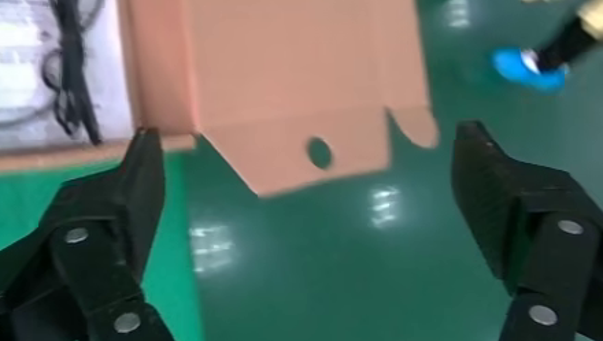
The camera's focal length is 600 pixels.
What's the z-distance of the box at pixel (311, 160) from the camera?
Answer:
Approx. 15.5 in.
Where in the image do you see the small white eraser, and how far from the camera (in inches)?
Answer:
I don't see any small white eraser in this image.
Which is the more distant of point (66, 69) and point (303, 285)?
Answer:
Point (303, 285).
